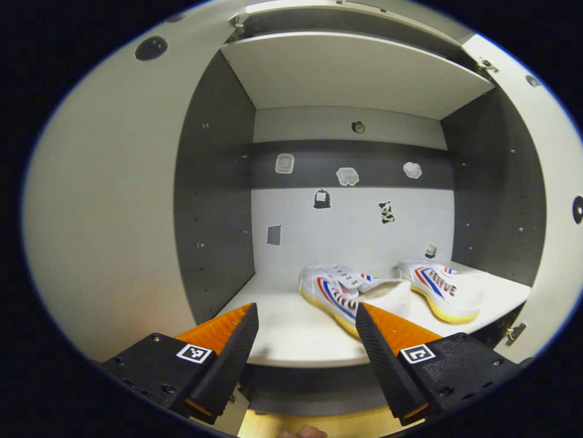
- the spot at pixel column 196, row 331 camera distance: 9cm
- farther one between the spot at pixel column 288, row 288 and the spot at pixel column 384, row 251: the spot at pixel column 384, row 251
- the spot at pixel column 371, row 239 depth: 38cm
